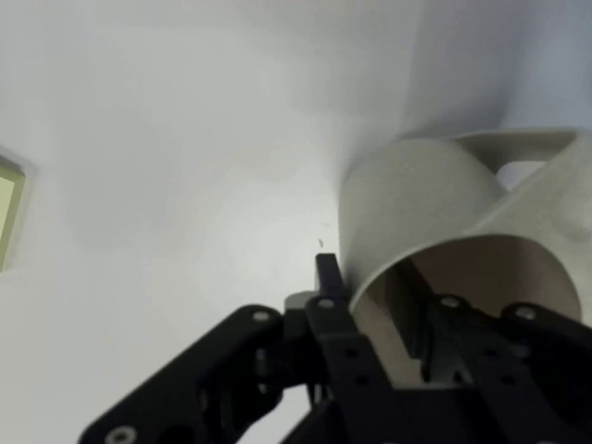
<question>The point at (578, 253) — depth?
(1) 10 inches
(2) 2 inches
(3) 6 inches
(4) 3 inches</question>
<answer>3</answer>
<question>Now find how far the point at (481, 372) is from the point at (508, 82).
(1) 2 inches
(2) 10 inches
(3) 6 inches
(4) 4 inches</question>
<answer>3</answer>
<question>Depth check: which is nearer the camera, the point at (508, 82) or the point at (270, 208)?
(1) the point at (270, 208)
(2) the point at (508, 82)</question>
<answer>2</answer>
